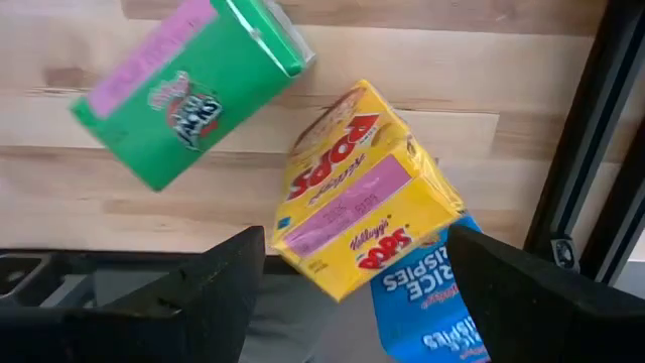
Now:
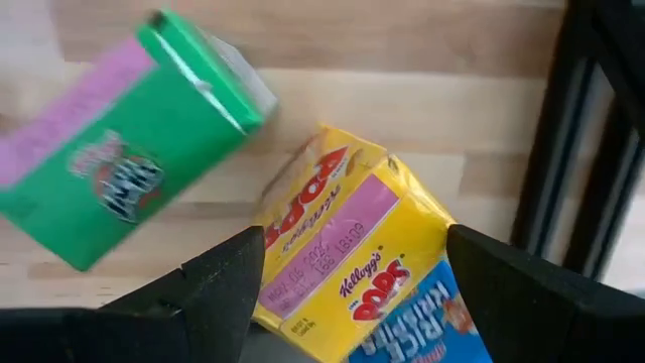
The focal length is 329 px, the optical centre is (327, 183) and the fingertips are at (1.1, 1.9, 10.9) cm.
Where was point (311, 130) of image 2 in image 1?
[346, 86]
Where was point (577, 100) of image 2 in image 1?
[625, 58]
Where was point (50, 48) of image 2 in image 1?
[115, 8]
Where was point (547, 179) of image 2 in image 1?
[583, 142]
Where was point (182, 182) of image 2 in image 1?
[236, 119]
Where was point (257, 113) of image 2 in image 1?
[300, 60]
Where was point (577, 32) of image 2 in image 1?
out of view
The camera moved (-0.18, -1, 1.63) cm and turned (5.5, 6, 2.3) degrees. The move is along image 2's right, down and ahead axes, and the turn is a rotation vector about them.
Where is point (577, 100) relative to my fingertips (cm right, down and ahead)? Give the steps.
Same point in image 1: (625, 58)
Lens distortion: small
Corrected for the turn = (625, 58) rotated by (-5.5, -6, -2.3) degrees = (556, 92)
Disparity in x = 556 − 577 = -21 px
Pixels from centre = 556 − 327 = 229 px
Depth = (focal length × move right − pixels from centre × move ahead) / disparity = (329 × (-0.18) − 229 × 1.63) / (-21) = (-59.22 − 373.27) / (-21) = -432.49 / (-21) = 20.6 cm
Right of the camera ≈ 15.9 cm
Down from the camera ≈ -5.3 cm
Offset = (right, down, depth) − fingertips = (15.9, -5.3, 20.6) − (1.1, 1.9, 10.9) = (14.8, -7.2, 9.7) cm
Is that point where the fingertips would close? no
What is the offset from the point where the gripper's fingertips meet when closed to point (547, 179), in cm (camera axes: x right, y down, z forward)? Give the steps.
Same point in image 1: (583, 142)
Lens distortion: small
Corrected for the turn = (583, 142) rotated by (-5.5, -6, -2.3) degrees = (529, 167)
Disparity in x = 529 − 547 = -18 px
Pixels from centre = 529 − 327 = 202 px
Depth = (focal length × move right − pixels from centre × move ahead) / disparity = (329 × (-0.18) − 202 × 1.63) / (-18) = (-59.22 − 329.26) / (-18) = -388.48 / (-18) = 21.6 cm
Right of the camera ≈ 14.7 cm
Down from the camera ≈ -0.2 cm
Offset = (right, down, depth) − fingertips = (14.7, -0.2, 21.6) − (1.1, 1.9, 10.9) = (13.6, -2.1, 10.7) cm
Is that point where the fingertips would close? no
